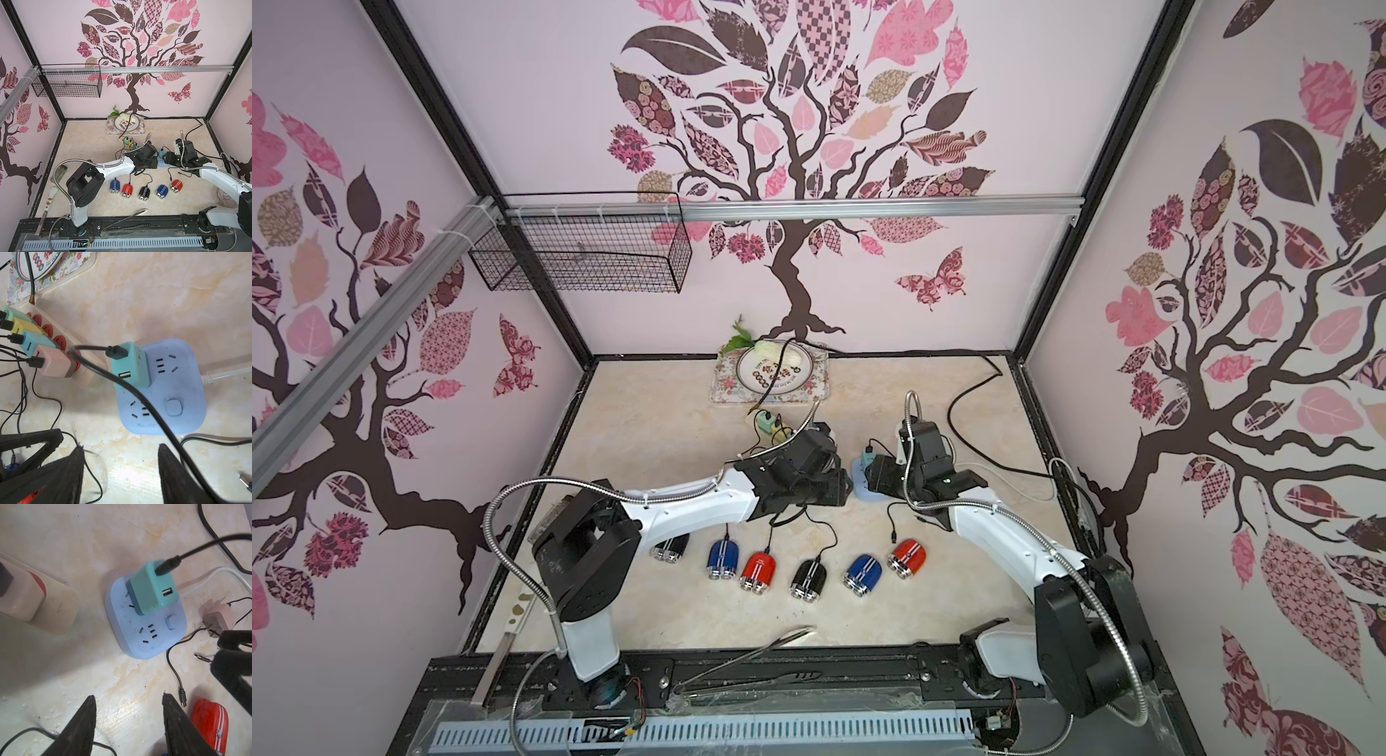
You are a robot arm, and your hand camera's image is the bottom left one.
[request] How much approach distance remains between the fingertips and the blue socket block at column 142, row 641?
(A) 76 millimetres (B) 47 millimetres
[reply] A
[request] how much do i slide the jaws over and up or down so they're lined up on the teal charger at column 153, row 588
(A) 22 millimetres to the left, 59 millimetres up (B) 22 millimetres to the right, 59 millimetres down (C) 22 millimetres to the left, 59 millimetres down (D) 22 millimetres to the right, 59 millimetres up
[reply] D
[request] Measured only along the gripper's pointing direction, how far away from the fingertips is the teal charger at column 153, row 588?
(A) 202 millimetres (B) 369 millimetres (C) 110 millimetres (D) 60 millimetres
[reply] D
[request] What's the horizontal offset of the blue socket block at column 142, row 641 from the tool tip in this view?
[reply] 17 millimetres to the right
